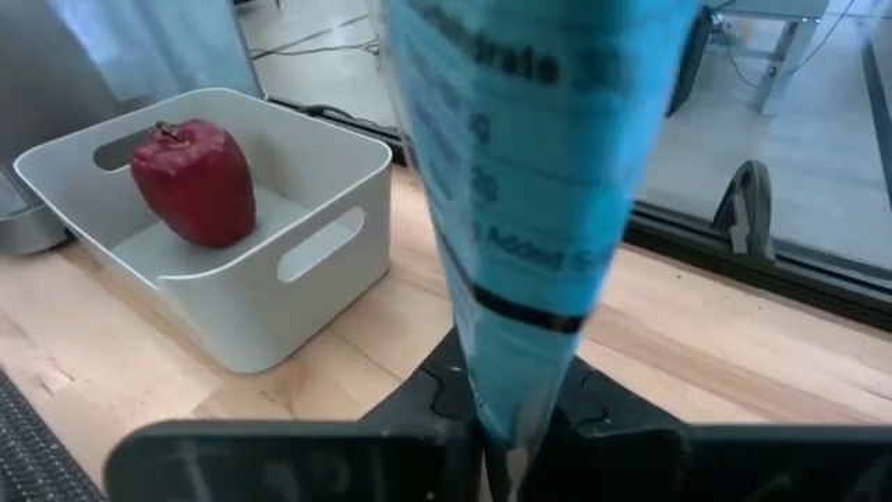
How much is the width of the red apple?
A) 66 mm
B) 15 mm
C) 31 mm
D) 141 mm
A
What's the camera's distance to the red apple?
A) 67 mm
B) 272 mm
C) 135 mm
B
